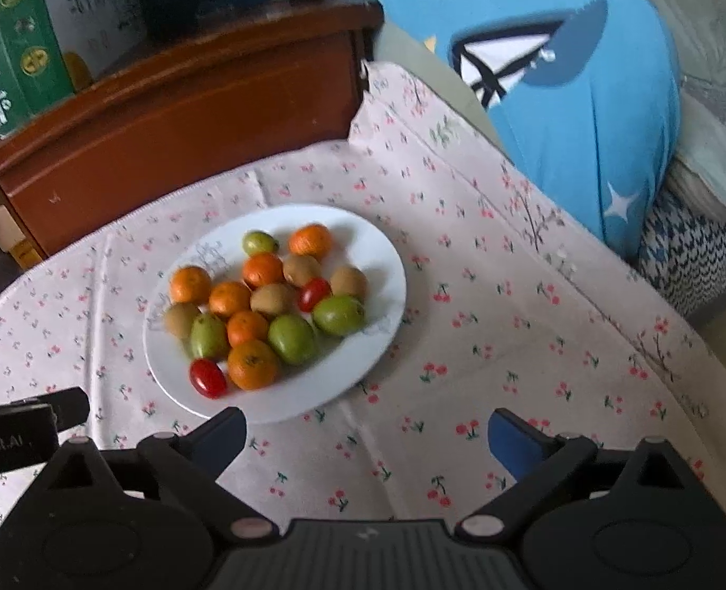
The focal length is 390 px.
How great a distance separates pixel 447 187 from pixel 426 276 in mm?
80

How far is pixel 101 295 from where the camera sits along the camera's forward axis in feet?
1.047

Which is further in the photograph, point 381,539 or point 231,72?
point 231,72

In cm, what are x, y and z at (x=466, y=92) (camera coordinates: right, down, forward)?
(7.3, -14.6, 24.9)

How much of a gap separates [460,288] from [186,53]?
12.65 inches

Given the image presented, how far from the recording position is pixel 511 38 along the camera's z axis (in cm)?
18.2

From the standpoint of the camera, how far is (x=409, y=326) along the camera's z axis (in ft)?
0.874

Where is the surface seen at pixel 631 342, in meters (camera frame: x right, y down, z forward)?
(0.165, 0.026, 0.199)

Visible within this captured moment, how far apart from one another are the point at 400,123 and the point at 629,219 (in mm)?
228

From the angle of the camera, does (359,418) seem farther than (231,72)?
No

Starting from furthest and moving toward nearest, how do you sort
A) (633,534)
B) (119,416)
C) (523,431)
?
(119,416), (523,431), (633,534)

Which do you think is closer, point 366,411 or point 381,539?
point 381,539

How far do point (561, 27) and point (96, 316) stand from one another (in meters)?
0.411

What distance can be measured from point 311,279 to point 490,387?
141mm

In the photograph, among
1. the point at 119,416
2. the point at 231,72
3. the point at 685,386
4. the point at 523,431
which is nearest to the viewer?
the point at 523,431

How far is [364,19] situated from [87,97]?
279 millimetres

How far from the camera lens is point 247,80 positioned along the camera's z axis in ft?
1.124

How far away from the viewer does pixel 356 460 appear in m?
0.208

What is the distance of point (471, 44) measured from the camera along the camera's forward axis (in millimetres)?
219

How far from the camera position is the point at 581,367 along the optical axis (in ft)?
0.736

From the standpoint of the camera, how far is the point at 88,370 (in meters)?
0.268

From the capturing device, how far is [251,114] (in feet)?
1.228

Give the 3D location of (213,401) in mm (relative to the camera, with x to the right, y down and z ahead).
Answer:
(-95, 66, 229)
